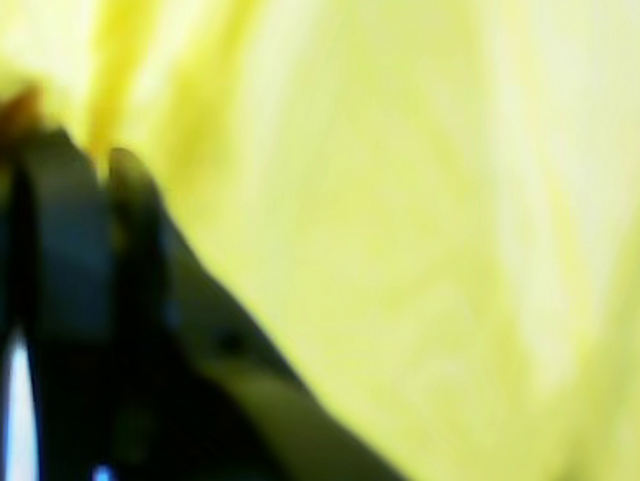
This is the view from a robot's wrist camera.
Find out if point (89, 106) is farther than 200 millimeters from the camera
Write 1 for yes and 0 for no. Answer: 0
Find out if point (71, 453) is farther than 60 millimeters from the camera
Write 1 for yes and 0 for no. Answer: 1
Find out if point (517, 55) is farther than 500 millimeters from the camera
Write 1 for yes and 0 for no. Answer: 0
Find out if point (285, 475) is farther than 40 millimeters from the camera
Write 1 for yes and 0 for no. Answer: 1
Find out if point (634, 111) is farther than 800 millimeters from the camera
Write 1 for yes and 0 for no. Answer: 0
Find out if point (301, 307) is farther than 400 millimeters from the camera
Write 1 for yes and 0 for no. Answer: 0
